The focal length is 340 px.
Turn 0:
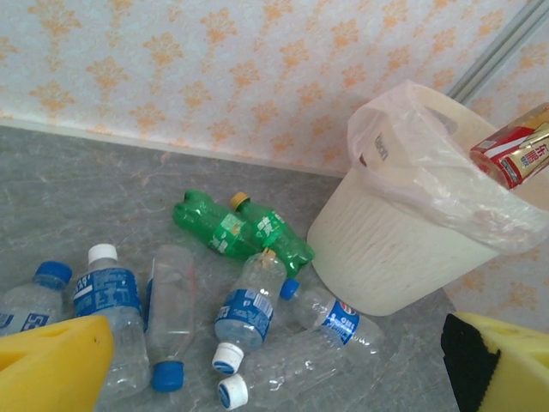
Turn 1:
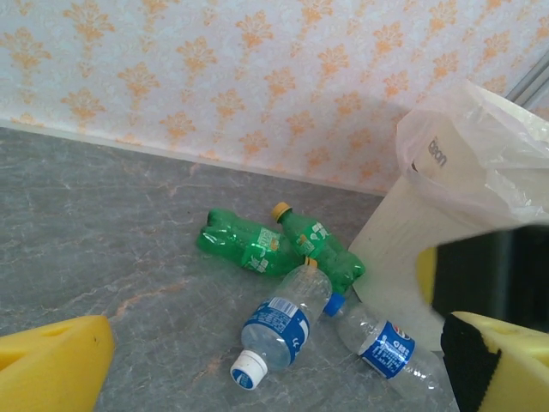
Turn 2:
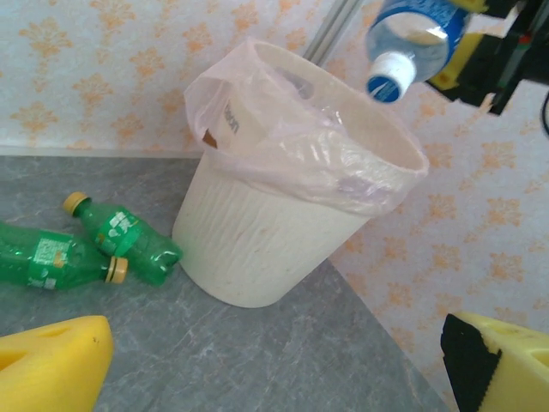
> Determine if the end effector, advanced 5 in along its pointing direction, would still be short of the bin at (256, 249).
yes
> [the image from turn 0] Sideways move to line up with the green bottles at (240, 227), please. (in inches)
1.9 in to the left
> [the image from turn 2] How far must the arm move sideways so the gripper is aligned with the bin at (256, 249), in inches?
0.9 in to the left
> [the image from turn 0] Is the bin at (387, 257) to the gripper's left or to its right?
right
